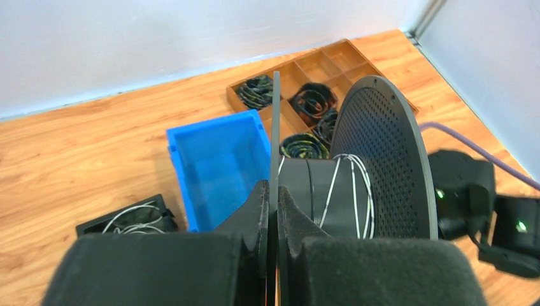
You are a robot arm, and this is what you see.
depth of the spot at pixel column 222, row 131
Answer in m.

0.476 m

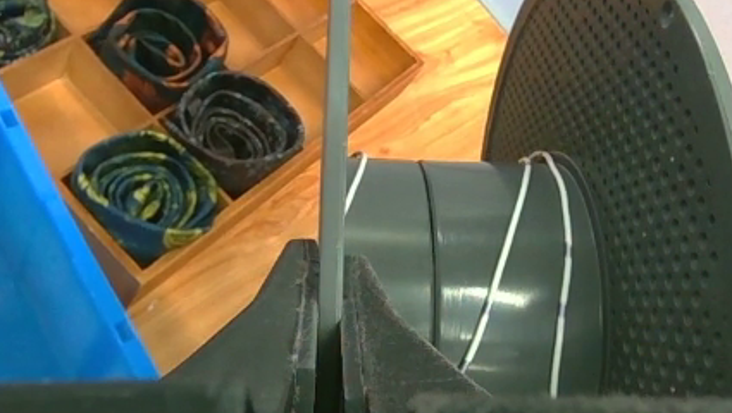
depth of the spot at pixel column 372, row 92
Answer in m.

0.691 m

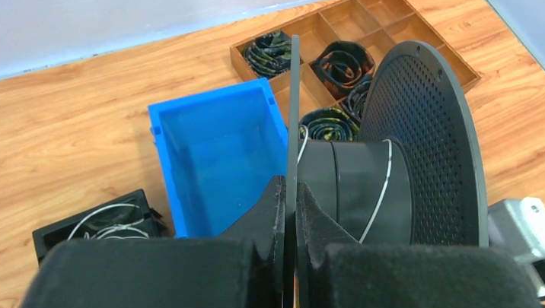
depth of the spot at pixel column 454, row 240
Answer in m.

0.122 m

